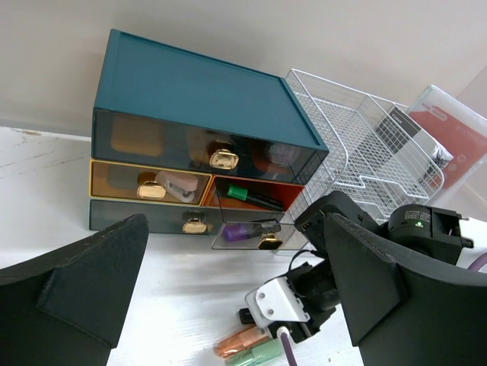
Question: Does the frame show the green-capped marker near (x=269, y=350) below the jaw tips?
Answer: Yes.

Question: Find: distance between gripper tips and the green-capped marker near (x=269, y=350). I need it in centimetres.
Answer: About 36.3 cm from the green-capped marker near (x=269, y=350).

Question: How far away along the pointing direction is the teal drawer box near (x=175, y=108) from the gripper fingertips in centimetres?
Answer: The teal drawer box near (x=175, y=108): 23.7 cm.

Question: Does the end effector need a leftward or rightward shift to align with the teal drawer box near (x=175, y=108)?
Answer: Left for the teal drawer box near (x=175, y=108).

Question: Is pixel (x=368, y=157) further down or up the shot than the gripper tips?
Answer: In the shot, pixel (x=368, y=157) appears further up.

